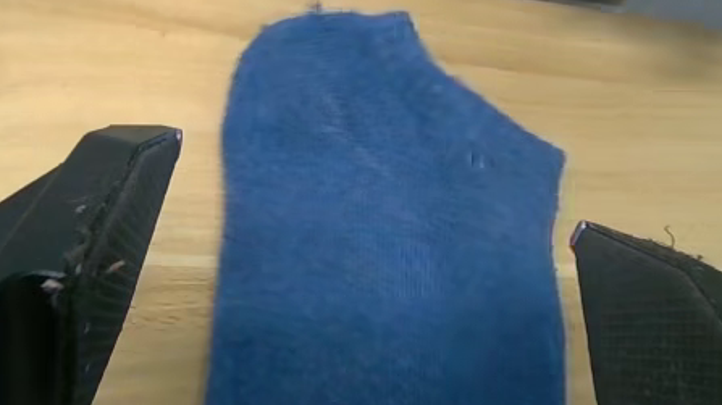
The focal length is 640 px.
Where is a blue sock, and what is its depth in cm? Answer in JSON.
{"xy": [386, 289], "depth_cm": 15.8}
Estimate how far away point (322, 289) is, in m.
0.156
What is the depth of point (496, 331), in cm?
15.7
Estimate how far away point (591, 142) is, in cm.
19.3
